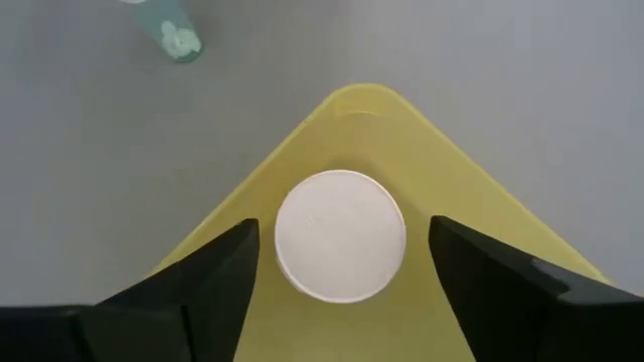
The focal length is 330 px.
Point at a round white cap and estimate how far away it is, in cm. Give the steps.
Location: (340, 236)
Endpoints: (340, 170), (340, 303)
Size in the image = 303 - 170 = 133 px
Real size ~ 4.6 cm
Distance = focal length * real size / size in the image = 330 * 4.6 / 133 = 11.4 cm
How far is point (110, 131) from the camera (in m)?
0.194
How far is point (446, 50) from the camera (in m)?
0.199
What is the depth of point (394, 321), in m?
0.168
